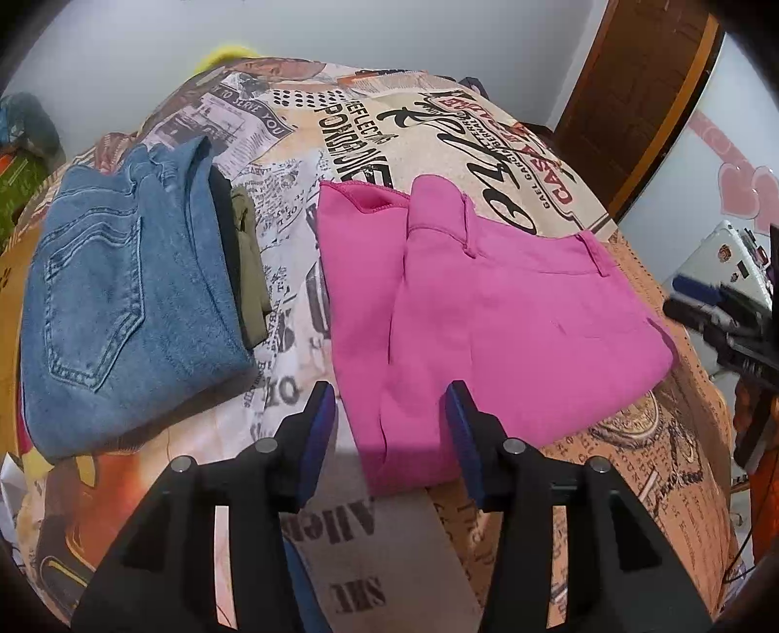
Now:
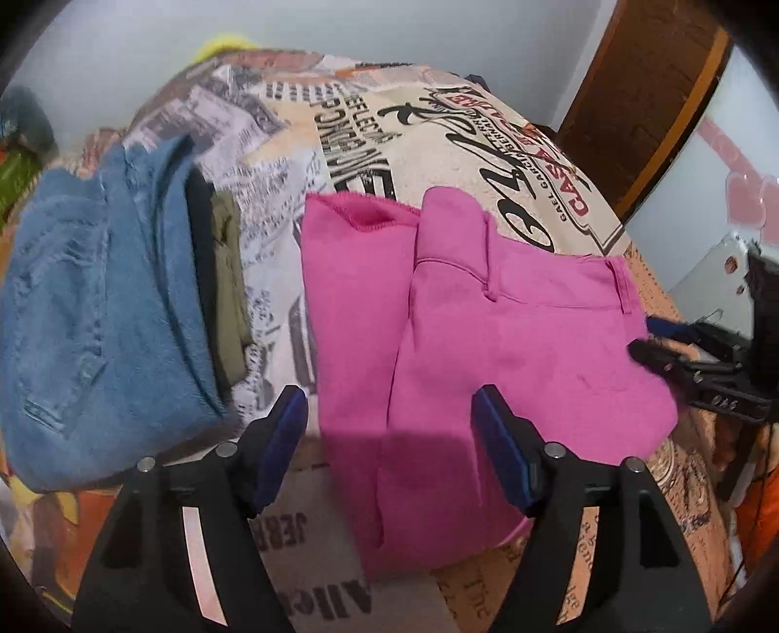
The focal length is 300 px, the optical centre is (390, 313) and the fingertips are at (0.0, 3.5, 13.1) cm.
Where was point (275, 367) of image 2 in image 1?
[292, 328]
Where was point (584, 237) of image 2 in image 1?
[567, 223]
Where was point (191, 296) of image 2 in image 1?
[220, 268]
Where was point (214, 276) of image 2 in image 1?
[238, 255]
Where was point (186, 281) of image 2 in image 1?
[215, 256]
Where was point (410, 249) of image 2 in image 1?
[404, 225]
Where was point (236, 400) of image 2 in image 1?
[257, 358]
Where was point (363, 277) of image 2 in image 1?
[367, 247]
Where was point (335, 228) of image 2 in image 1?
[343, 210]
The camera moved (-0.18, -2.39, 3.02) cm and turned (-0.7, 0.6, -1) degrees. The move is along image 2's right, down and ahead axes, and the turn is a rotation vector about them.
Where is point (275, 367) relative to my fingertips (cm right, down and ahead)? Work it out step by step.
In image 1: (292, 328)
Lens distortion: too large to triangulate
Depth by eye ~ 12.0 cm
Right of the camera ~ -4.9 cm
Down from the camera ~ 2.3 cm
Offset = (right, down, depth) - fingertips = (-4.9, 2.3, 12.0) - (0.0, 3.5, 13.1) = (-4.9, -1.2, -1.1) cm
If I closed now, would that point be between the fingertips? maybe
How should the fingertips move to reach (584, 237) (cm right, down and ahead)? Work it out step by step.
In image 1: (567, 223)
Lens distortion: too large to triangulate
Depth by eye ~ 25.4 cm
Right of the camera ~ 19.9 cm
Down from the camera ~ -7.8 cm
Offset = (right, down, depth) - fingertips = (19.9, -7.8, 25.4) - (0.0, 3.5, 13.1) = (19.9, -11.3, 12.3) cm
If I closed now, would that point be between the fingertips? no
